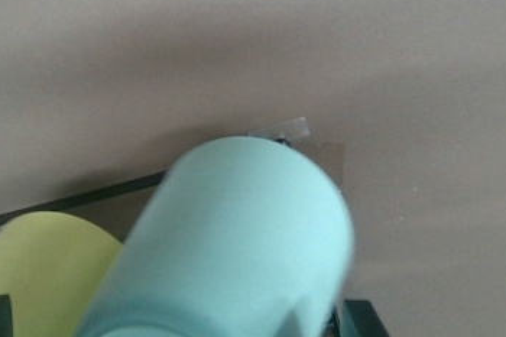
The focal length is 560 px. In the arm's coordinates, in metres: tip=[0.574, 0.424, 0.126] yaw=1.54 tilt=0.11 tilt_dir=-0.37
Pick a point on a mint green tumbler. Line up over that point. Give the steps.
Mint green tumbler: pixel (217, 294)
Where the gripper would land: (182, 311)
Error right in the image: about 0.011 m
Error up in the image: about 0.018 m
Image right, in the arm's axes = (cos(yaw), sin(yaw)) = (cos(1.54), sin(1.54)) = (0.031, 1.000)
Image up, in the arm's axes = (-sin(yaw), cos(yaw)) = (-1.000, 0.031)
Move = error right * image right + error up * image up = 0.011 * (0.031, 1.000) + 0.018 * (-1.000, 0.031) = (-0.018, 0.012) m
Goal = tip + move = (0.574, 0.424) + (-0.018, 0.012) = (0.556, 0.436) m
Length of the move = sqrt((-0.018)^2 + 0.012^2) = 0.022 m
Lined up already (within 0.02 m)? 0.022 >= 0.02, so no
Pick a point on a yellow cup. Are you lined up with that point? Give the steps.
Yellow cup: pixel (26, 294)
Where the gripper would land: (182, 311)
Error right in the image: about -0.049 m
Error up in the image: about 0.000 m
Image right, in the arm's axes = (cos(yaw), sin(yaw)) = (cos(1.54), sin(1.54)) = (0.031, 1.000)
Image up, in the arm's axes = (-sin(yaw), cos(yaw)) = (-1.000, 0.031)
Move = error right * image right + error up * image up = -0.049 * (0.031, 1.000) + 0.000 * (-1.000, 0.031) = (-0.002, -0.049) m
Goal = tip + move = (0.574, 0.424) + (-0.002, -0.049) = (0.572, 0.375) m
Length of the move = sqrt((-0.002)^2 + (-0.049)^2) = 0.049 m
Lined up (within 0.02 m)? 0.049 >= 0.02, so no
